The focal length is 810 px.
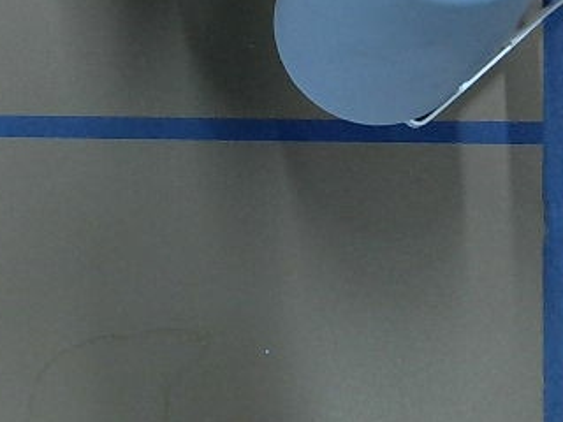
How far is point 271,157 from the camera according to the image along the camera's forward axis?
361mm

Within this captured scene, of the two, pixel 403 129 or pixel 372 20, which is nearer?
pixel 372 20

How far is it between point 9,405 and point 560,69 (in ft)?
0.937

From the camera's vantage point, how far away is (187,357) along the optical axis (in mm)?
366

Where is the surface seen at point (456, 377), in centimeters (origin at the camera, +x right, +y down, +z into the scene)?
(7.7, 7.2, 36.4)

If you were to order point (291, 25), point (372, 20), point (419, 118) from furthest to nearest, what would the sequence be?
point (419, 118) → point (291, 25) → point (372, 20)

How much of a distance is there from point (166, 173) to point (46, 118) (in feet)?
0.195

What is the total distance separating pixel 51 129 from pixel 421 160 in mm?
166

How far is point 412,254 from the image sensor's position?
14.23 inches

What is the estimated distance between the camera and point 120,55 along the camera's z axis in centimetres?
36.0

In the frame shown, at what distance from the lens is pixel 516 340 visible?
1.188 ft

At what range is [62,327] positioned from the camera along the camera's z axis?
0.367 meters

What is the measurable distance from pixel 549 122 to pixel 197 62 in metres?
0.159

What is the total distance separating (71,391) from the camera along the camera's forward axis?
36.8cm

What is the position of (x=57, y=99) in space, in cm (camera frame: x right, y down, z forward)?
(-10.1, -5.0, 36.2)

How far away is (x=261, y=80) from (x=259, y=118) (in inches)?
0.68

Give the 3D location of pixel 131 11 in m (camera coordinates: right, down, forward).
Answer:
(-0.068, -0.090, 0.359)

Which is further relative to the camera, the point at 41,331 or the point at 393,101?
the point at 41,331

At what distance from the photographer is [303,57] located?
0.248 m

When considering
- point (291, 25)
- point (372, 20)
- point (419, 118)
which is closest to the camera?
point (372, 20)

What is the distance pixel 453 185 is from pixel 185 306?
0.130 meters

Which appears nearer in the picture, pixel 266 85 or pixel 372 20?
pixel 372 20

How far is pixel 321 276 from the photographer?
363mm
